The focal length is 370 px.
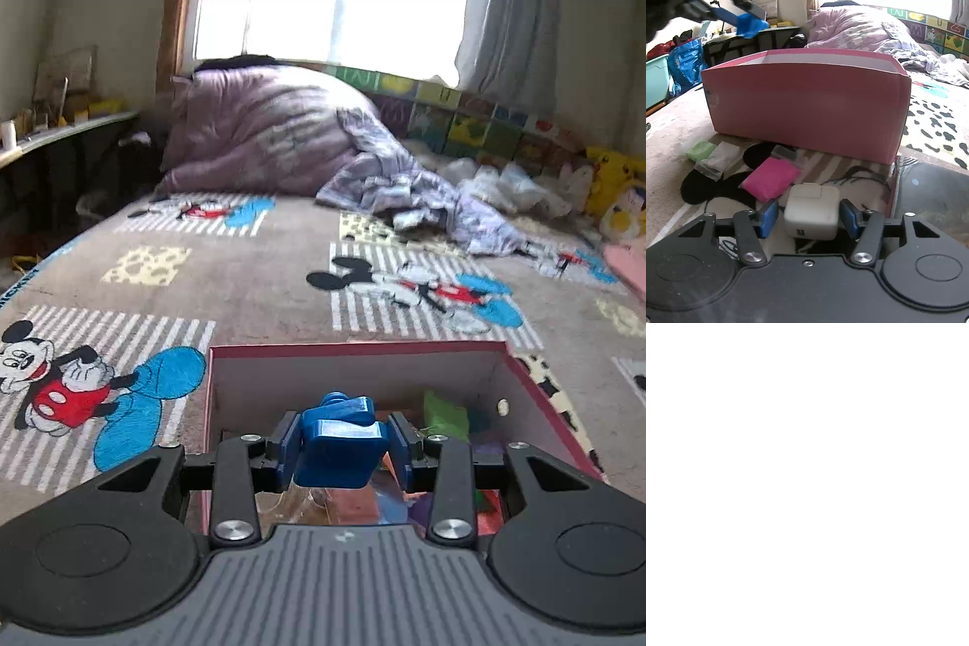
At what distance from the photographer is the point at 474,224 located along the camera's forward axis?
909mm

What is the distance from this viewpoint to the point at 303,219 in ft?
2.731

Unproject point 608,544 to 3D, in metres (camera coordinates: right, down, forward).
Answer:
(0.051, 0.040, 0.043)

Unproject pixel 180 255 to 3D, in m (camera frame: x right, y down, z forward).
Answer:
(-0.262, -0.124, 0.642)

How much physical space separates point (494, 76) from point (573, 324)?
1211 mm

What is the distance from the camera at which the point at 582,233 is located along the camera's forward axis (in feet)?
3.711

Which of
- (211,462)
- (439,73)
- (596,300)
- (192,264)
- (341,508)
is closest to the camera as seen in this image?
(211,462)

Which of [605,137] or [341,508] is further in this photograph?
[605,137]

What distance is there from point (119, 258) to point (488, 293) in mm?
693

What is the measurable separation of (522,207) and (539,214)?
10.8 centimetres

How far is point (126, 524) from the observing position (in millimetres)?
57

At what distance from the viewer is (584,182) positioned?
128.9cm

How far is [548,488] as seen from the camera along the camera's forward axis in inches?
2.77

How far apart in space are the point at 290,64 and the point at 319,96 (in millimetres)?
282

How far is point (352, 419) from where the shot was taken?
13.7cm

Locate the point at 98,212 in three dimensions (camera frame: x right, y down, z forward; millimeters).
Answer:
(-922, -451, 1275)

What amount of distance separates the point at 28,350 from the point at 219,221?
508 mm

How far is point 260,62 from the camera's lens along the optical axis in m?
1.041

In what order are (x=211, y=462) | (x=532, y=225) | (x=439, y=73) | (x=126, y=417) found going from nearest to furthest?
1. (x=211, y=462)
2. (x=126, y=417)
3. (x=532, y=225)
4. (x=439, y=73)

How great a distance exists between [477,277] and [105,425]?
674 millimetres

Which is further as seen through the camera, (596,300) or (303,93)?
(303,93)

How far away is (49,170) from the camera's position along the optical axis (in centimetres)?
140.4

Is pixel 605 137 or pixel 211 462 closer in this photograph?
pixel 211 462
